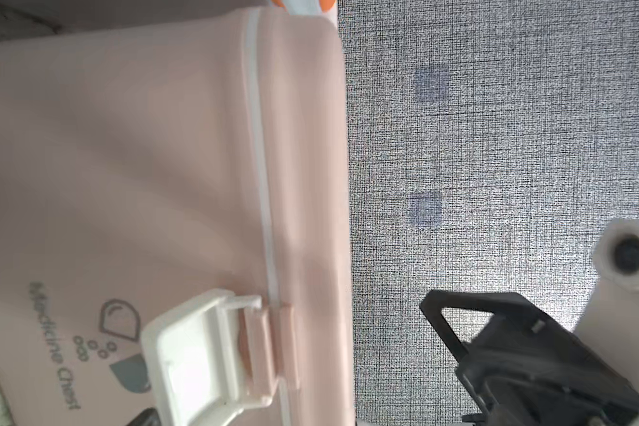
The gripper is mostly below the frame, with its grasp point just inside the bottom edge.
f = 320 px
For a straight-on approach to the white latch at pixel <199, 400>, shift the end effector 3.3 centimetres left and 0.9 centimetres up.
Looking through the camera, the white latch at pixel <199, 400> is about 9.1 centimetres away.
